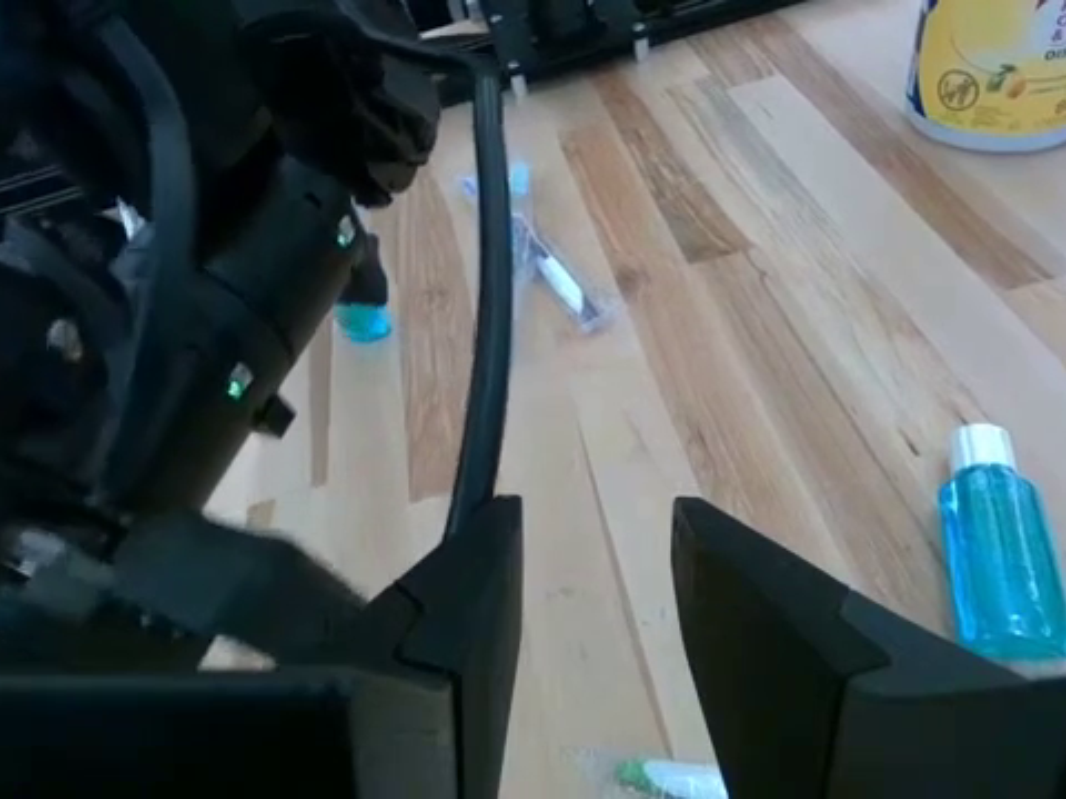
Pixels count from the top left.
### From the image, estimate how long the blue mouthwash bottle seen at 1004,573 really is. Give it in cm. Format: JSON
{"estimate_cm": 9.1}

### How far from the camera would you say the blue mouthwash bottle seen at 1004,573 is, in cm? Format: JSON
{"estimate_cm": 25.2}

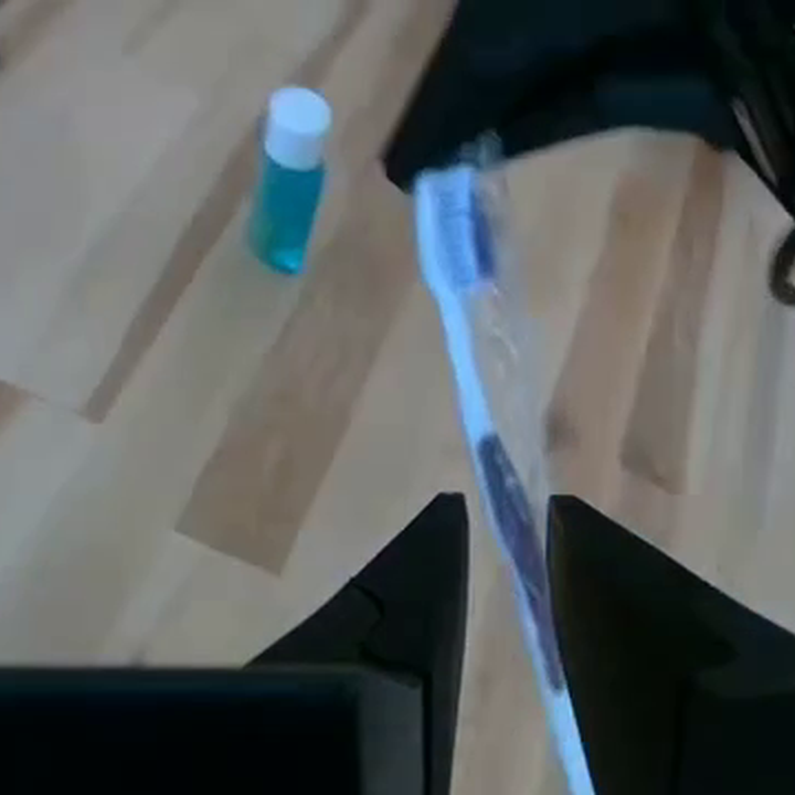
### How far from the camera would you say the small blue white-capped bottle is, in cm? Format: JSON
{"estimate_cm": 26.2}

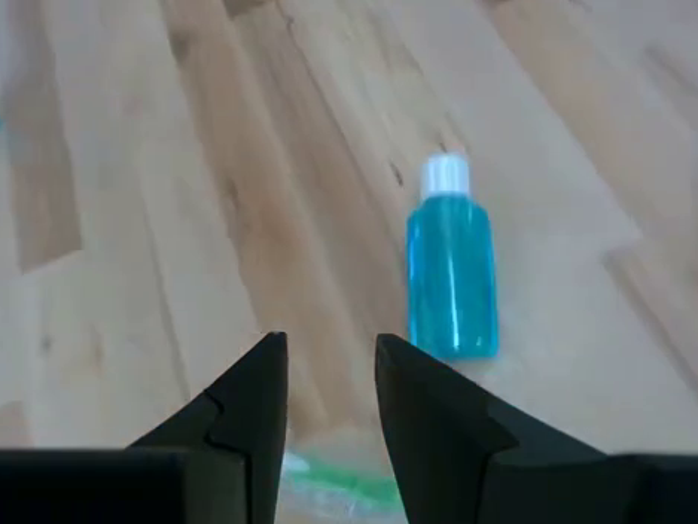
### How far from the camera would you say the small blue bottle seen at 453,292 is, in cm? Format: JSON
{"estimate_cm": 20.2}

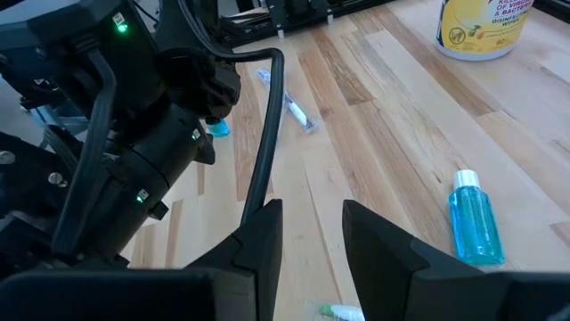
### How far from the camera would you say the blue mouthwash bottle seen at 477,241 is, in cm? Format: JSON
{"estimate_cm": 24.6}

